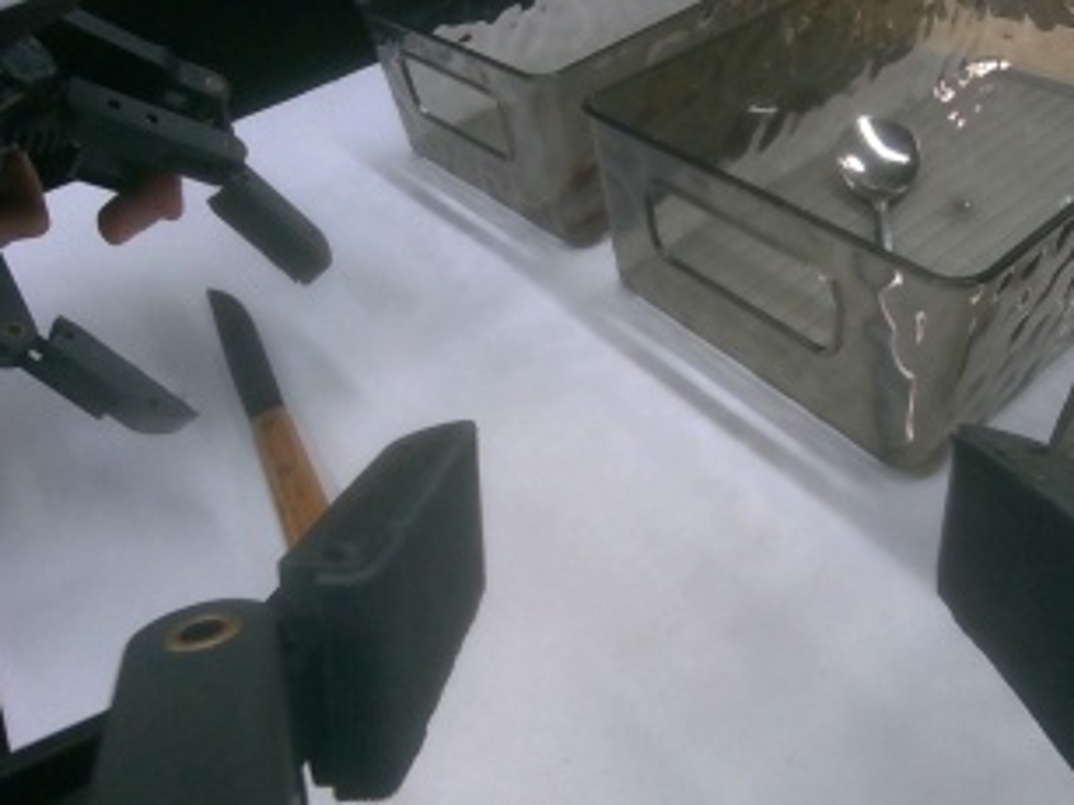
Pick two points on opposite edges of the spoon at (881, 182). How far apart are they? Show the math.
Real size ~ 2.8 cm
Opposite edges: (841, 168), (904, 190)
Apparent size = sqrt((904 - 841)**2 + (190 - 168)**2) = 67 px
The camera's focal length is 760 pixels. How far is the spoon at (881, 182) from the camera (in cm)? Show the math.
Distance from the camera = focal length * real size / apparent size = 760 * 2.8 / 67 = 31.8 cm
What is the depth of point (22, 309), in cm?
20.6
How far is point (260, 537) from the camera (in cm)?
24.6
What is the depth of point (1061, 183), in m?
0.32
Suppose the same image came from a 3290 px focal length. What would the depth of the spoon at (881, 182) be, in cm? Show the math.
Distance from the camera = focal length * real size / apparent size = 3290 * 2.8 / 67 = 137.5 cm
